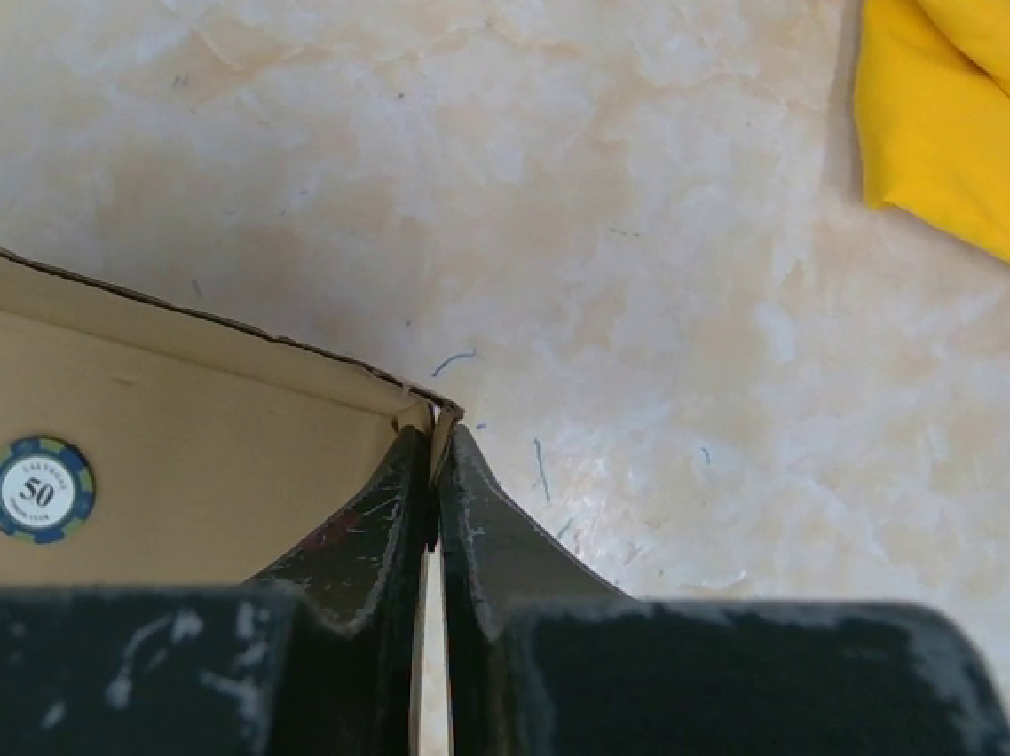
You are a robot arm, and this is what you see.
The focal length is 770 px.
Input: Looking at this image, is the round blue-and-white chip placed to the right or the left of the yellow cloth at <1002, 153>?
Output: left
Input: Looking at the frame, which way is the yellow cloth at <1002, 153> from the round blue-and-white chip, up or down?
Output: up
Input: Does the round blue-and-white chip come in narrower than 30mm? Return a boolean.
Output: false
